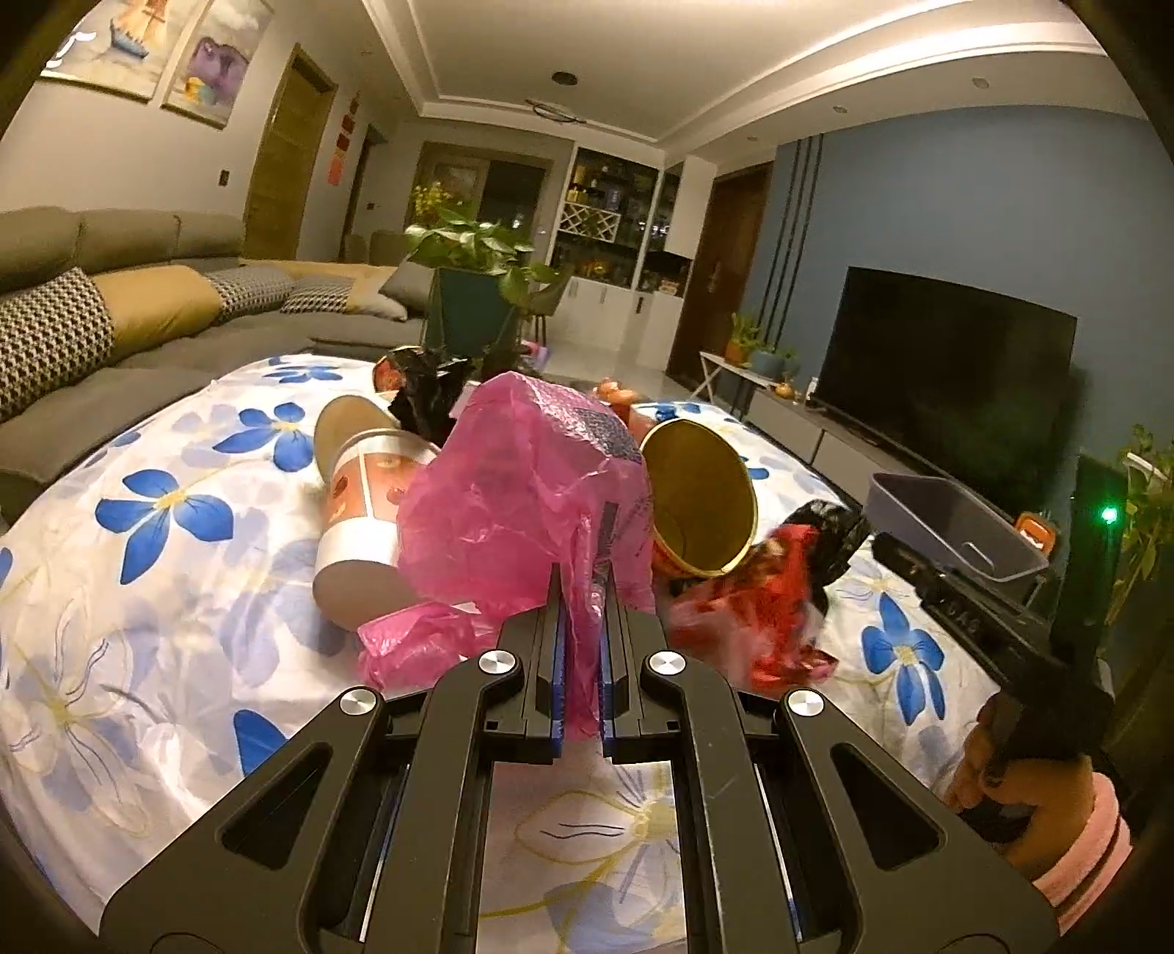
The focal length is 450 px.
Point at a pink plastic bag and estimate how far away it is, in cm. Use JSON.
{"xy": [540, 478], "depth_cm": 11.5}
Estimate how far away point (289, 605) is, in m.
0.164
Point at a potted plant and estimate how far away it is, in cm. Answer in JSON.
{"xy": [743, 329], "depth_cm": 293.8}
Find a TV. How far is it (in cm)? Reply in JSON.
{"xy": [952, 372], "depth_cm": 140.3}
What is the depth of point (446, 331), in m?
0.732
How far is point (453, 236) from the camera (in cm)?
62.3
